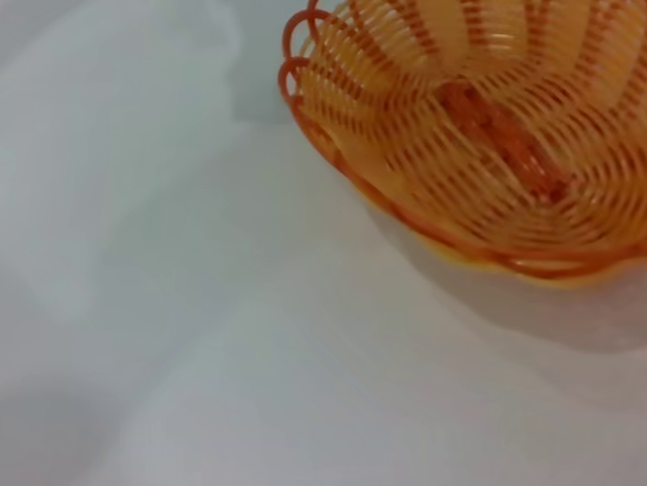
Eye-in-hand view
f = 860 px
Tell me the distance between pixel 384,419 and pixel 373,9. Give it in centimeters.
17.2cm.
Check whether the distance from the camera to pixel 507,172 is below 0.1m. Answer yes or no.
No.
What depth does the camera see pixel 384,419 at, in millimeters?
283mm.
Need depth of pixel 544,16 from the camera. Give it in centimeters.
34.0cm.
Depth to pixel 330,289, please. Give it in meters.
0.324m.
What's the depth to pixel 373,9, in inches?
14.1in.
